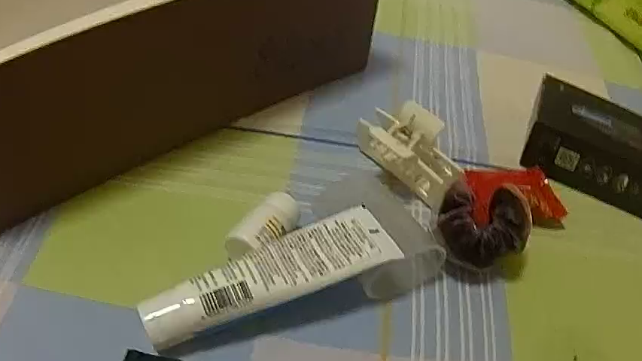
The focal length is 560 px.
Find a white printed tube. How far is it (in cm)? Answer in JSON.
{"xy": [334, 250], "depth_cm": 30.0}
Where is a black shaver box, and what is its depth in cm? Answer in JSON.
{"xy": [606, 151], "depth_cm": 35.2}
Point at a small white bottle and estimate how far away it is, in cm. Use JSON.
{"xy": [275, 216], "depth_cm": 32.5}
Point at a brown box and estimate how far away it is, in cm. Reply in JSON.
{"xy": [79, 46], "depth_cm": 28.5}
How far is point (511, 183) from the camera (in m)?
0.36
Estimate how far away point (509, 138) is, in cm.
42.0
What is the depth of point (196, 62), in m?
0.35
